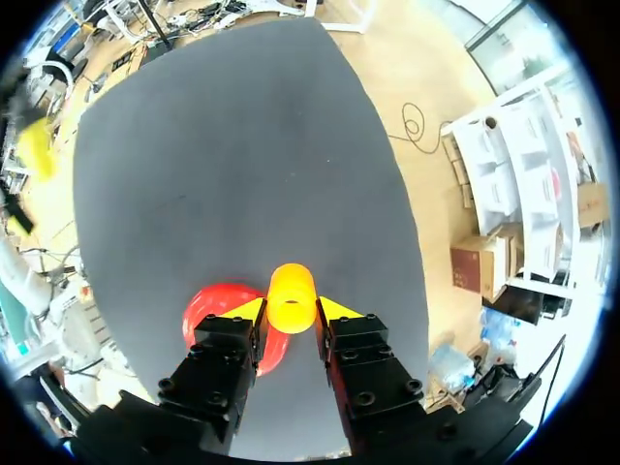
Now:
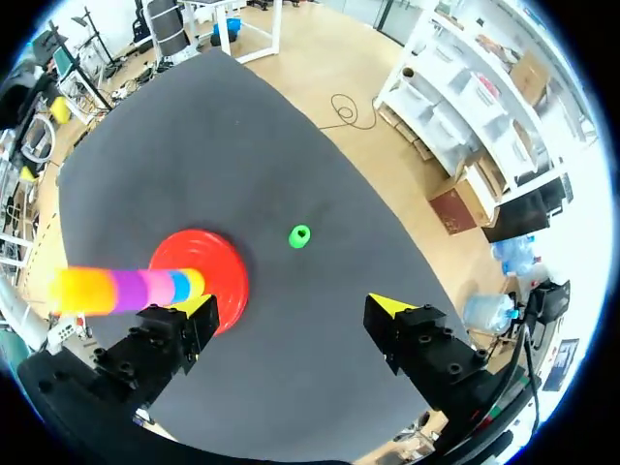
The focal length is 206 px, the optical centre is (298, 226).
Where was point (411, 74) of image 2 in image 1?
[493, 125]
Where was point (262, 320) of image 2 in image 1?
[289, 373]
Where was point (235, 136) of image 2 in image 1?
[324, 185]
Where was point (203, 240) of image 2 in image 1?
hidden
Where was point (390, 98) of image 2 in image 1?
[460, 132]
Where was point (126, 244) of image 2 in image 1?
[157, 266]
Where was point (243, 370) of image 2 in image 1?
[257, 398]
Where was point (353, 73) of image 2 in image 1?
[432, 87]
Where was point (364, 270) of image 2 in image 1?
hidden
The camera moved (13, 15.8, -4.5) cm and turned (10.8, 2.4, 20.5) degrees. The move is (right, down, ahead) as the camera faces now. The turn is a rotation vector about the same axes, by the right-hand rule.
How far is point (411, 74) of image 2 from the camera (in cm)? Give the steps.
In image 1: (493, 125)
Lens distortion: too large to triangulate
Estimated depth ≈ 95.7 cm
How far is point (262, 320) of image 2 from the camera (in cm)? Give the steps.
In image 1: (289, 373)
Lens distortion: too large to triangulate
Estimated depth ≈ 28.6 cm
